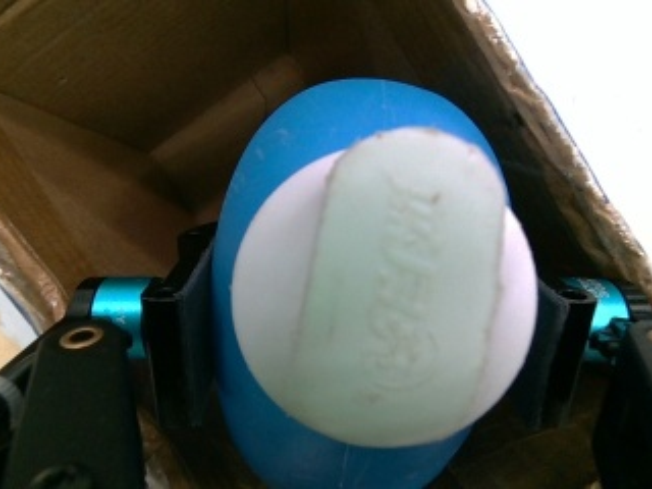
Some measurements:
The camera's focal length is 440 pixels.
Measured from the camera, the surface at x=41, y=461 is 0.048 metres away.
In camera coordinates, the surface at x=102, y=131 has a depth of 0.173 metres.
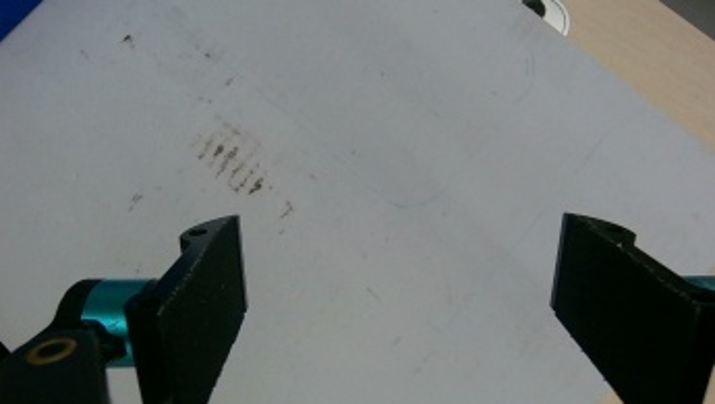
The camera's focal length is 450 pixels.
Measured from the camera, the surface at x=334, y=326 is 0.355 metres away.
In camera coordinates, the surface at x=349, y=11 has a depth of 0.394 metres.
